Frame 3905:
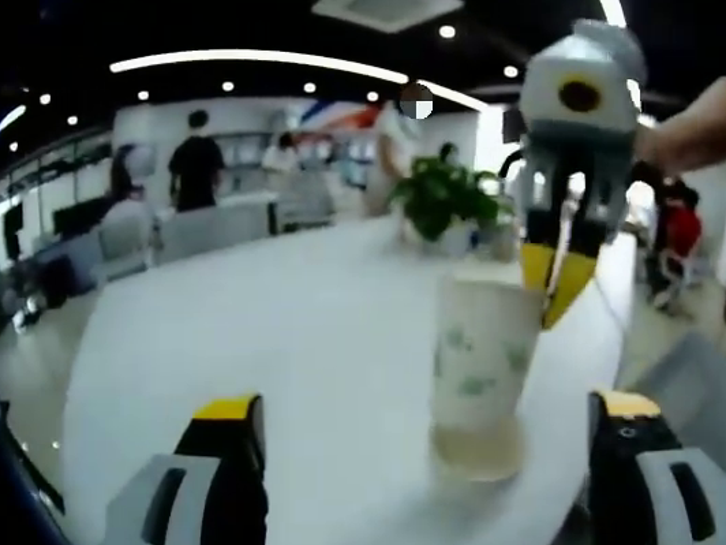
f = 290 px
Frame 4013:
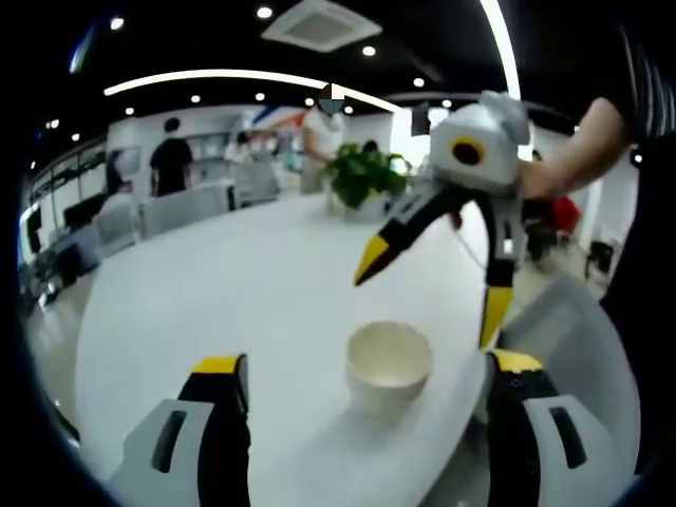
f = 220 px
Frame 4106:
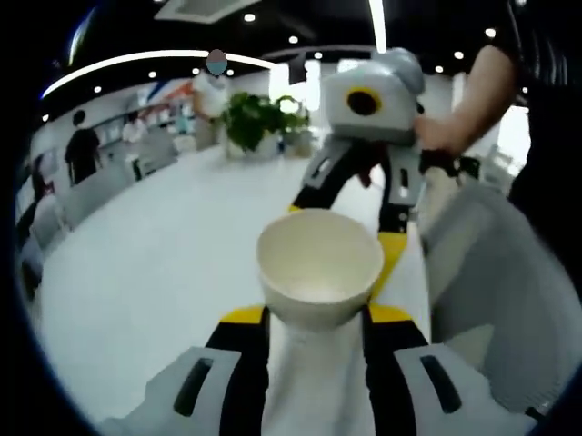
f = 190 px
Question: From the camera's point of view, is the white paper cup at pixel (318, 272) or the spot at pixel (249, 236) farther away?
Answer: The spot at pixel (249, 236)

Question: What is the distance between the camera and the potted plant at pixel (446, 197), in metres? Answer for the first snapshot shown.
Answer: Approx. 0.756 m

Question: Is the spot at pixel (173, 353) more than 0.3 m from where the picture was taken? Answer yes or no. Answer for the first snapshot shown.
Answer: Yes

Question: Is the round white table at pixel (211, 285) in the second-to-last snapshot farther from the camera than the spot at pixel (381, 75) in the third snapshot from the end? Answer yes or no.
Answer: No

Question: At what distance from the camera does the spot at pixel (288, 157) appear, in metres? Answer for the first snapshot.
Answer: Approx. 3.921 m

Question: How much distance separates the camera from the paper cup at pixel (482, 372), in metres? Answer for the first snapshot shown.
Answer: Approx. 0.139 m

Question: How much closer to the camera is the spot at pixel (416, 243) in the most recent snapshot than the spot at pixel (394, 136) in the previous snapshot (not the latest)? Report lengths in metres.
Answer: 5.090 m

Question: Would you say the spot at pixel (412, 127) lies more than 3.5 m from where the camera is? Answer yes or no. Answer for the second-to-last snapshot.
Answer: No

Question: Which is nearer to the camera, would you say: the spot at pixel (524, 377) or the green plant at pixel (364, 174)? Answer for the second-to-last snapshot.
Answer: The spot at pixel (524, 377)

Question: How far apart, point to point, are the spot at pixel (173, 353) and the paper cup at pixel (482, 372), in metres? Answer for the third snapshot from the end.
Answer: Approx. 0.531 m

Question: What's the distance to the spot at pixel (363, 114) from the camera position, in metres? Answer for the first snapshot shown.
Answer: Approx. 5.480 m

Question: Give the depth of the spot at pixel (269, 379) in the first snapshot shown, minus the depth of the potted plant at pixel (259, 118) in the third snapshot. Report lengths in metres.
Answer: -0.229 m

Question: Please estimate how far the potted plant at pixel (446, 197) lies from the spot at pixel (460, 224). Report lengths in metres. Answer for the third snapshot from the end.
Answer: Approx. 0.114 m

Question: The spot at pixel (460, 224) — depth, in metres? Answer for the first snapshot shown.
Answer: Approx. 0.827 m

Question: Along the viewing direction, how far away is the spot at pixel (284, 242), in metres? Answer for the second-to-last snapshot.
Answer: Approx. 0.680 m

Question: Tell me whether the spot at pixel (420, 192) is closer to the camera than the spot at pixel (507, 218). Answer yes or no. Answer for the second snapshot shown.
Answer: No

